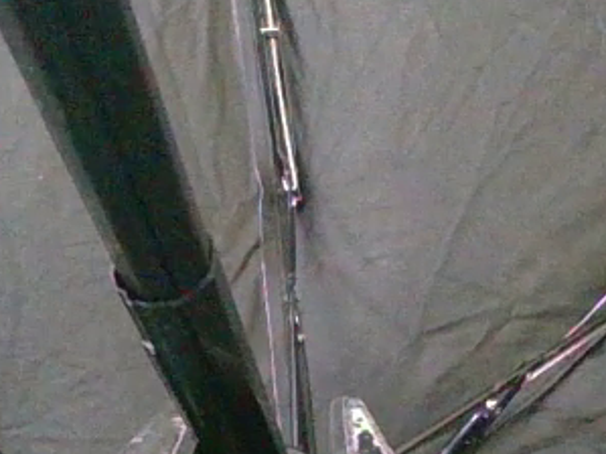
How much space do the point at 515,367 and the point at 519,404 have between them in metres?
0.010

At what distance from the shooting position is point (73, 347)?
0.257m

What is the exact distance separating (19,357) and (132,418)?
0.041 m

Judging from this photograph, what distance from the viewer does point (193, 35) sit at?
0.281m

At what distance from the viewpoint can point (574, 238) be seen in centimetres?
23.6

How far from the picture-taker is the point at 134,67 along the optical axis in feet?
0.252

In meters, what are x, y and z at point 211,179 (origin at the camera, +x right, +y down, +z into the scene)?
(-0.028, -0.014, 0.266)

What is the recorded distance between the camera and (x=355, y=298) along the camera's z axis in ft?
0.795

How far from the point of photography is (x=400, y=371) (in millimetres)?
230

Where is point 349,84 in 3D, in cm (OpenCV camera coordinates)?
(1.4, -4.3, 26.5)

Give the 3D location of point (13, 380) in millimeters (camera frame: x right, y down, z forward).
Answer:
(-85, 45, 257)

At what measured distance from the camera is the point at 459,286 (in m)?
0.238

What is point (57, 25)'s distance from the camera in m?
0.071

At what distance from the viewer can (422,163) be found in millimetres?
251
